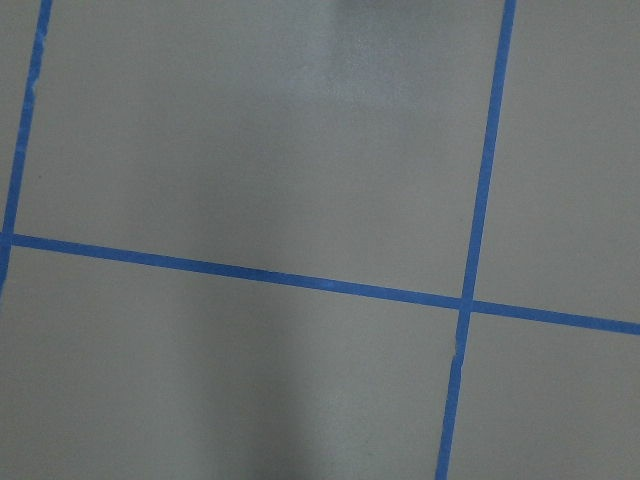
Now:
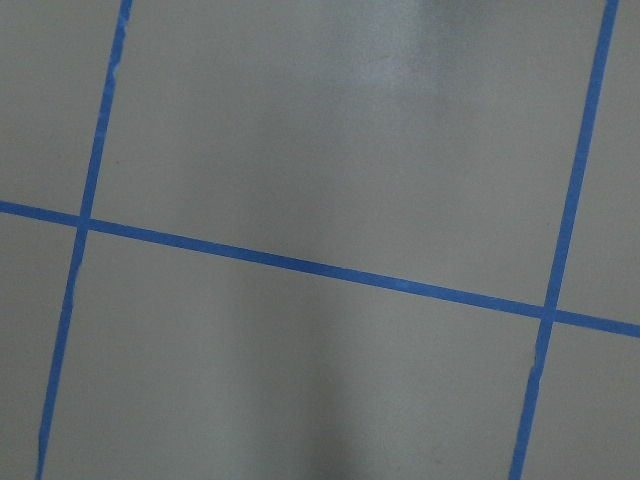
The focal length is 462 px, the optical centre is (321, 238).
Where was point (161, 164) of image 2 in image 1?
[85, 177]
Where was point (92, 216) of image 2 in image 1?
[15, 232]
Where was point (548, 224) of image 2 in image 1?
[461, 220]
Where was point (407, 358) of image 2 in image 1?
[336, 355]
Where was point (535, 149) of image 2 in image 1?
[446, 150]
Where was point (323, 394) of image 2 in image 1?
[257, 395]
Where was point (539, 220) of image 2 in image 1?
[453, 216]
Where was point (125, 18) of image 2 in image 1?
[43, 33]
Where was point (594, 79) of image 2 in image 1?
[497, 83]
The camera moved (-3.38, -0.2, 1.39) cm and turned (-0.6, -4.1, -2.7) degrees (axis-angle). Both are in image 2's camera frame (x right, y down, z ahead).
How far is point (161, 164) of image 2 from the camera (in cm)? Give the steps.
Same point in image 1: (85, 177)
Lens distortion: small
Without the rotation = (85, 177) rotated by (0.6, 4.1, 2.7) degrees = (128, 164)
Disparity in x = 128 − 161 = -33 px
Pixels from centre = 128 − 321 = -193 px
Depth = (focal length × move right − pixels from centre × move ahead) / disparity = (462 × (-3.38) − (-193) × 1.39) / (-33) = (-1561.56 − (-268.27)) / (-33) = -1293.29 / (-33) = 39.2 cm
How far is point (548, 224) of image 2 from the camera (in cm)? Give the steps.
Same point in image 1: (461, 220)
Lens distortion: small
Without the rotation = (461, 220) rotated by (0.6, 4.1, 2.7) degrees = (499, 222)
Disparity in x = 499 − 548 = -49 px
Pixels from centre = 499 − 321 = 178 px
Depth = (focal length × move right − pixels from centre × move ahead) / disparity = (462 × (-3.38) − 178 × 1.39) / (-49) = (-1561.56 − 247.42) / (-49) = -1808.98 / (-49) = 36.9 cm
